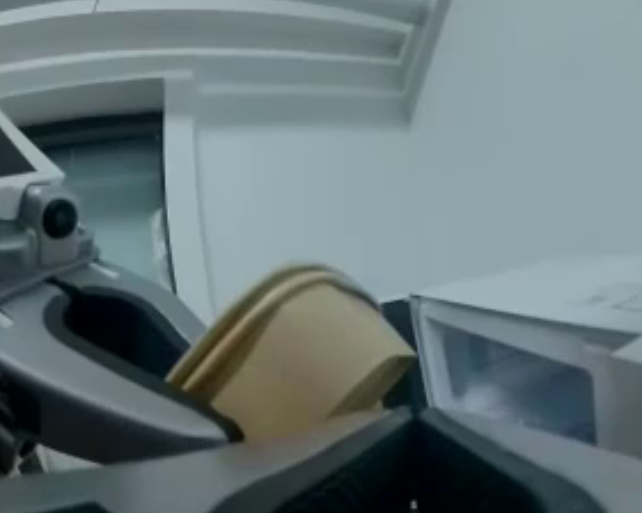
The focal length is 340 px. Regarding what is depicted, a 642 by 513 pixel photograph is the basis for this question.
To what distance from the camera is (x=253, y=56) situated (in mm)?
1362

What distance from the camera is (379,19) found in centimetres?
135.7

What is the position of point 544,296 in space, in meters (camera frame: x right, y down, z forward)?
(0.194, 0.038, 0.261)

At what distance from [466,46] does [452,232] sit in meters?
0.71

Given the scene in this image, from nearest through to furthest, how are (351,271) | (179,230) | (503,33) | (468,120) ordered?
(503,33), (468,120), (179,230), (351,271)

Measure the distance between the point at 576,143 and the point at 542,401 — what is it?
0.68 meters

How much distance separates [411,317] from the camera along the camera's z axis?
445mm

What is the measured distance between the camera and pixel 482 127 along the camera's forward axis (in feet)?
3.37

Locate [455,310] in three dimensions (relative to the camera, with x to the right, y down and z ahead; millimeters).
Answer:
(140, 59, 346)

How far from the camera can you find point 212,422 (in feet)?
0.40

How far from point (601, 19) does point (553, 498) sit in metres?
0.99

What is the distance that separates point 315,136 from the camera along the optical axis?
55.47 inches

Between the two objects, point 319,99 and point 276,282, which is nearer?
point 276,282

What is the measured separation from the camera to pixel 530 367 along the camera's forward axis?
1.461 feet

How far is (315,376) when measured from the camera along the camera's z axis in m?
0.12

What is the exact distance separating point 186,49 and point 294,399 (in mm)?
1558

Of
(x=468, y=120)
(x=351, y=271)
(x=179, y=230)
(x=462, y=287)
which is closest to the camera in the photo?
(x=462, y=287)

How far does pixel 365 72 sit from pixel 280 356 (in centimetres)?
161.9

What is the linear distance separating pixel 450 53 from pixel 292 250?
976 mm

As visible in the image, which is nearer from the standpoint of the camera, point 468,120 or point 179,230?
point 468,120

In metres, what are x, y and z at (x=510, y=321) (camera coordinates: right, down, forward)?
(0.147, 0.055, 0.244)

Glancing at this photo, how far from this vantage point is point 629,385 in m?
0.11

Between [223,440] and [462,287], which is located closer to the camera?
[223,440]
